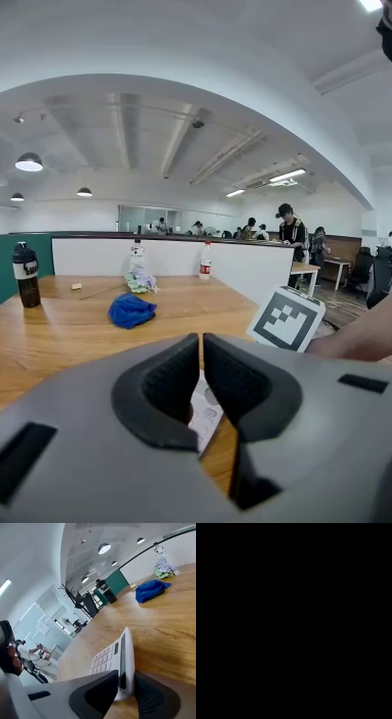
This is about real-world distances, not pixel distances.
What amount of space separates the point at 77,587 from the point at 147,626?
18.974 ft

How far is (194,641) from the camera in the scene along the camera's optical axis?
0.060 meters

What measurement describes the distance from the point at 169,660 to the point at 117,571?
98.2 cm

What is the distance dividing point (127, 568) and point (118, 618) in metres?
0.670

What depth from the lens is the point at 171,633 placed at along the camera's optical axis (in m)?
0.104

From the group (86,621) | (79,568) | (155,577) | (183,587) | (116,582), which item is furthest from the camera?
(79,568)

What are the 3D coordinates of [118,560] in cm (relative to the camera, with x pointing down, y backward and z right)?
(-450.2, -522.9, 114.9)

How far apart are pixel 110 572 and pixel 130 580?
5.622 m

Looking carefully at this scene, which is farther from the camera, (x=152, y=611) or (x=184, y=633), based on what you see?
(x=152, y=611)

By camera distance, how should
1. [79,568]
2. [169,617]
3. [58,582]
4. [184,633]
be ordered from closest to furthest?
[184,633], [169,617], [58,582], [79,568]

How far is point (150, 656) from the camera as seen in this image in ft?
0.356

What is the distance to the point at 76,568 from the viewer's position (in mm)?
4518

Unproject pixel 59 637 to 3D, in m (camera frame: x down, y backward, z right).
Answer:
(0.624, -3.323, -1.604)

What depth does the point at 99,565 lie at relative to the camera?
512.9 cm

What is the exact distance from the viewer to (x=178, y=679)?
50 mm

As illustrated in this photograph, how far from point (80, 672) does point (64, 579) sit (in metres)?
3.264

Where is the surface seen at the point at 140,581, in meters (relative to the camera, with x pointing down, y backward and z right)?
(-0.351, -0.596, 0.336)

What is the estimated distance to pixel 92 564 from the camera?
16.235 ft

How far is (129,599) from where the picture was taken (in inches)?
16.49

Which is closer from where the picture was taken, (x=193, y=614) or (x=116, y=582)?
(x=193, y=614)

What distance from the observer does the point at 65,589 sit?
2.140m

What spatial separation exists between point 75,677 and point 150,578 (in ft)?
2.377

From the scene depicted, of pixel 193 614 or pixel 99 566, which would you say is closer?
pixel 193 614
